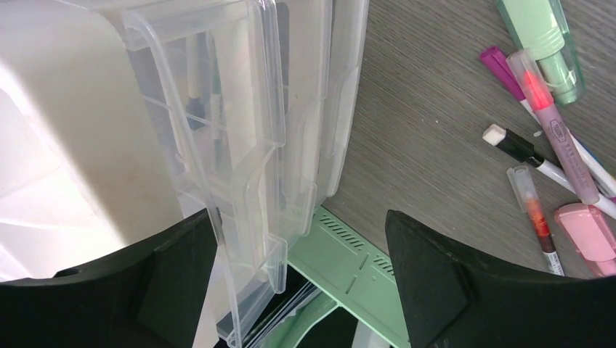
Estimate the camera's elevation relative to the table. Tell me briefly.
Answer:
It's 0.253 m up.
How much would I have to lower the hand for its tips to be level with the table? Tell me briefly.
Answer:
The tips are 0.165 m up.
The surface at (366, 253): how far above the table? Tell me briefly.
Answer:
Its height is 0.015 m.
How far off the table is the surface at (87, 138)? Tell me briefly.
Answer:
It's 0.218 m up.
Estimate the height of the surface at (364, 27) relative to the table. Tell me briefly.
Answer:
It's 0.000 m up.
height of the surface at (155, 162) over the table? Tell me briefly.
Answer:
It's 0.201 m up.
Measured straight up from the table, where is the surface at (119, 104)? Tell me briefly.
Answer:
It's 0.205 m up.
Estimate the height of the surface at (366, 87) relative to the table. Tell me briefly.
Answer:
It's 0.000 m up.
